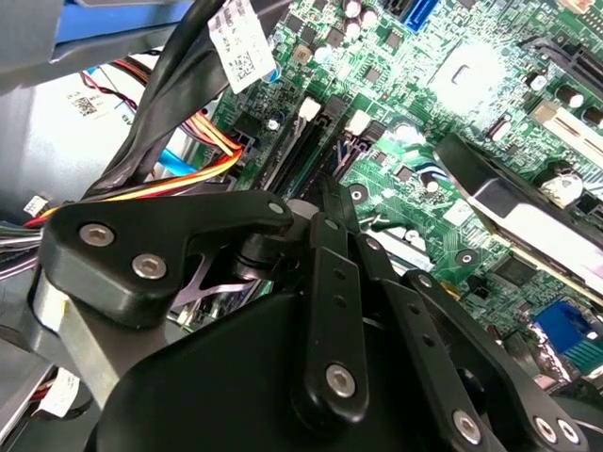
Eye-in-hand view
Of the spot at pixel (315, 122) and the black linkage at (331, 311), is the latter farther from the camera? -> No
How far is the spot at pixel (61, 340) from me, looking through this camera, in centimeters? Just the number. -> 7.9
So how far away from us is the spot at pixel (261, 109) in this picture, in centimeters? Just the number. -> 17.1
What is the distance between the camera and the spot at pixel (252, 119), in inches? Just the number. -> 6.8
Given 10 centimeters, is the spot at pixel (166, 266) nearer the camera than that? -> Yes
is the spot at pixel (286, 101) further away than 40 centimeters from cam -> No
